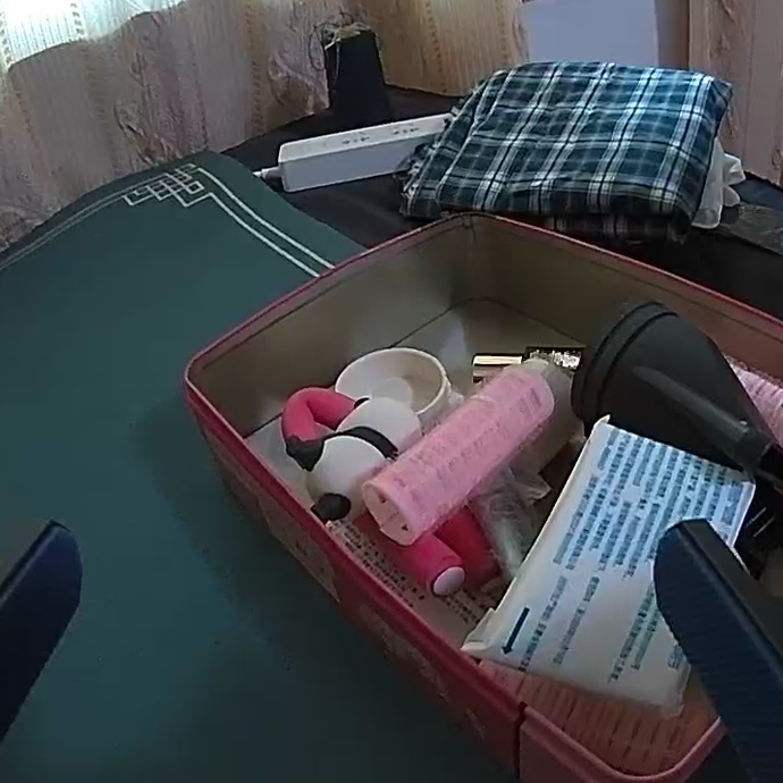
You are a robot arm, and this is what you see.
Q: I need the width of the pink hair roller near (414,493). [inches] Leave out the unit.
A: 0.9
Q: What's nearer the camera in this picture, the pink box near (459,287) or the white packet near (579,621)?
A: white packet
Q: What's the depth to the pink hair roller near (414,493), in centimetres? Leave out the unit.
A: 20.3
